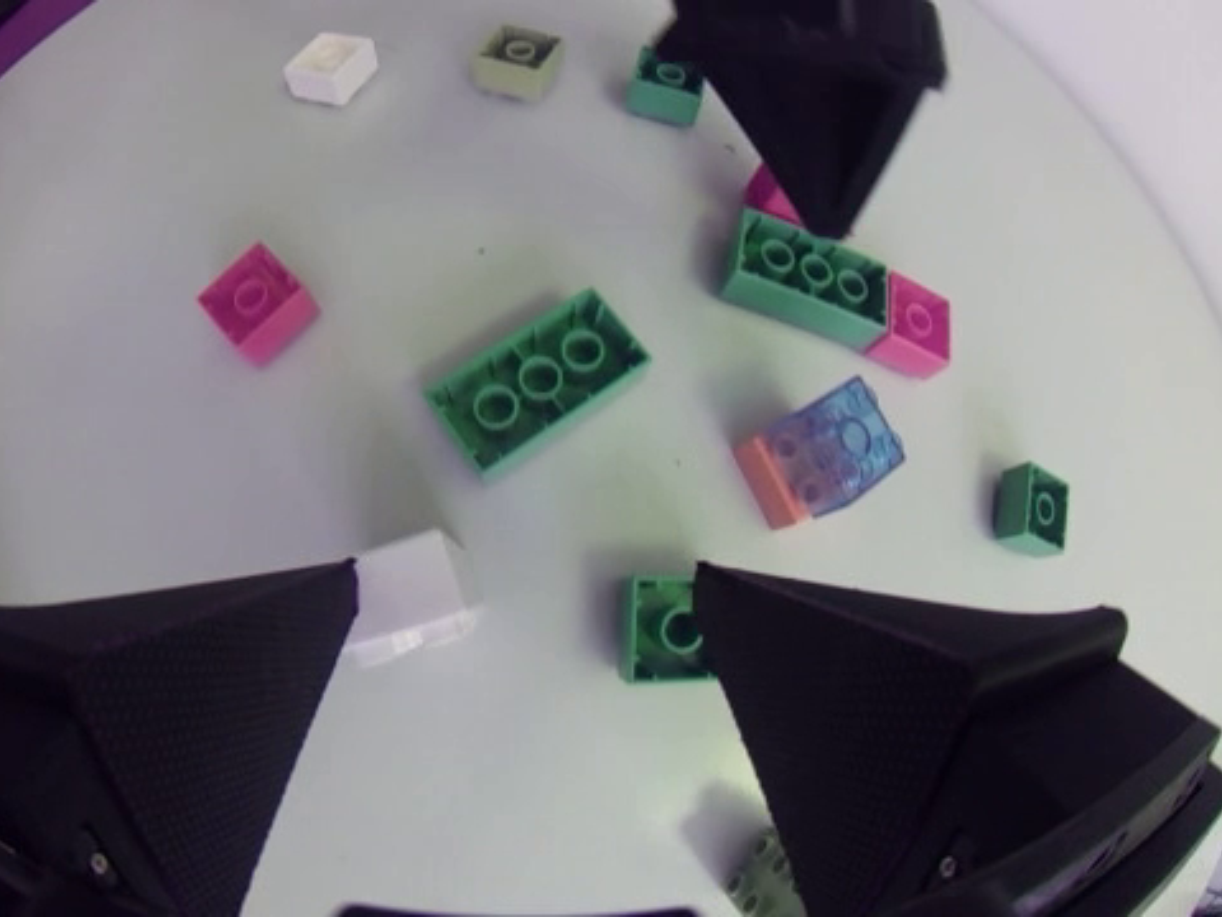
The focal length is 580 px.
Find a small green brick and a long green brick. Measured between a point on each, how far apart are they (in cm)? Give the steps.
Small green brick: pixel (1027, 513), depth ~ 16.7 cm
Long green brick: pixel (535, 383), depth ~ 18.0 cm
Offset across the image ~ 20.2 cm
Depth offset = 18.0 - 16.7 = 1.3 cm
Straight-line distance = sqrt(offset across the image**2 + depth offset**2) = sqrt(20.2**2 + 1.3**2) = 20.2 cm
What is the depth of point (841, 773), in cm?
6.1
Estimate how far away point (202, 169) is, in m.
0.222
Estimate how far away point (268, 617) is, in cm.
7.9
